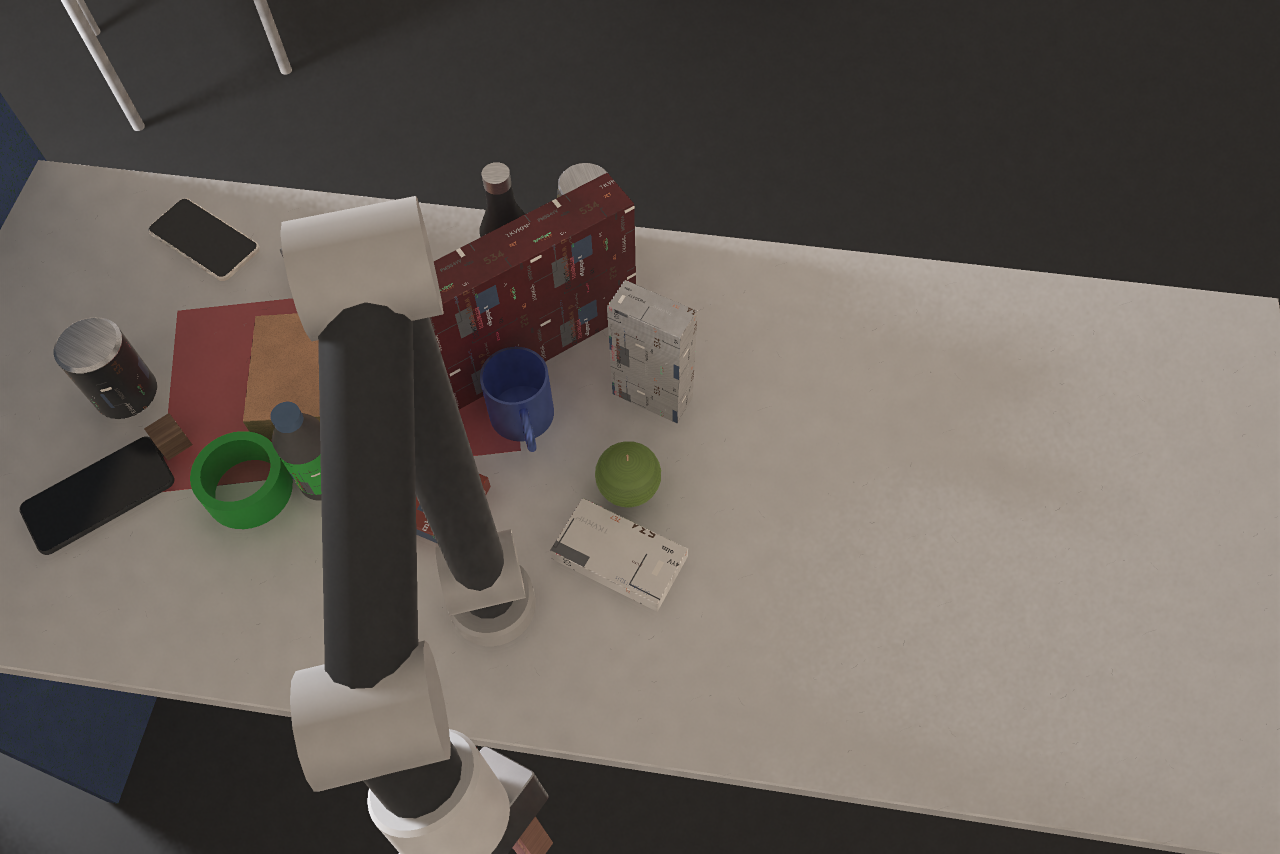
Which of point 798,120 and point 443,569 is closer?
point 443,569

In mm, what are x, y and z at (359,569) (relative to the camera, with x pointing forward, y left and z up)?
(623, 156, -79)

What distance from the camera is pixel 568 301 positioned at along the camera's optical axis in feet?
4.192

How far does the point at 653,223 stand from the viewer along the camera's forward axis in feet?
8.411

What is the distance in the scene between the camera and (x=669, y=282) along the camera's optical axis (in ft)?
4.610

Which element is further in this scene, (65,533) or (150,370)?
(150,370)

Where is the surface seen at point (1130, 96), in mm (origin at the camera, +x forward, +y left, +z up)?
(2739, -1198, 807)

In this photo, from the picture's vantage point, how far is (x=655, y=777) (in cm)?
195.9

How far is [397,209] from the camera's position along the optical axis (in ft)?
2.042

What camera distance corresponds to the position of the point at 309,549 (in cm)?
123.4

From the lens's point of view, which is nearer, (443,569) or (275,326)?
(443,569)

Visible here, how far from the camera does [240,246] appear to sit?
1.431 meters

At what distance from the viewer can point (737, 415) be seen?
4.299 ft

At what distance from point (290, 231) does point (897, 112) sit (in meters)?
2.354

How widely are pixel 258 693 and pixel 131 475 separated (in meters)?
0.308

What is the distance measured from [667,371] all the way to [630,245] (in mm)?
157

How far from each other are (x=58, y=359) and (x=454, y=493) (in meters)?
0.617

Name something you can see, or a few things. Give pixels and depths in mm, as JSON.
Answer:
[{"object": "phone", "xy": [96, 495], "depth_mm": 1259}]
